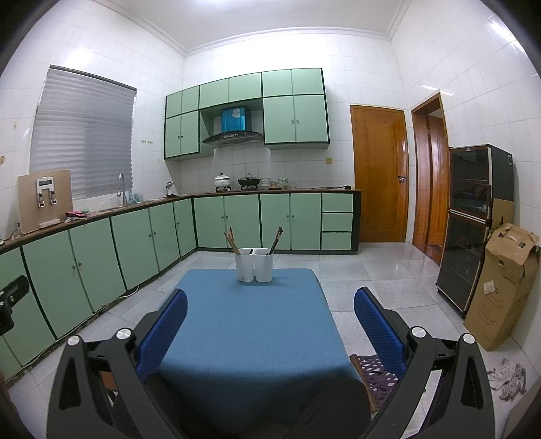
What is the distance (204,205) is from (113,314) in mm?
1795

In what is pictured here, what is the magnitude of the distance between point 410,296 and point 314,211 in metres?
1.431

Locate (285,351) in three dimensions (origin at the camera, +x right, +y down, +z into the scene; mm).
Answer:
(38, 303, 456)

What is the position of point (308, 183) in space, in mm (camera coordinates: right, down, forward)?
(528, -650, 2860)

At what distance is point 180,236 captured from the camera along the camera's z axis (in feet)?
7.866

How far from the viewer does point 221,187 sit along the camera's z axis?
2.780 meters

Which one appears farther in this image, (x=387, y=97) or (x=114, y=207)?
(x=387, y=97)

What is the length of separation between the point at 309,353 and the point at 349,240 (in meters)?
2.144

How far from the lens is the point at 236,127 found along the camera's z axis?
2555 mm

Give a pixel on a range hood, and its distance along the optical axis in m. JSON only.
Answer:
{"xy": [232, 137], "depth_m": 2.447}

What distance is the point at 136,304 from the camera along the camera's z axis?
1.415m

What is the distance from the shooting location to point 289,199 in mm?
2421

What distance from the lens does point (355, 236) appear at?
2.372 m

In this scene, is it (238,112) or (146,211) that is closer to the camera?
(146,211)

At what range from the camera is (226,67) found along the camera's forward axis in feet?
8.581

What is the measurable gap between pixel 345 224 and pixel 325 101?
1.548 metres

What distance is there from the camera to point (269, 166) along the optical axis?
290.7cm

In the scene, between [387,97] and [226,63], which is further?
[226,63]

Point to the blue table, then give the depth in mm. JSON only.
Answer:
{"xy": [250, 324], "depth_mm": 565}
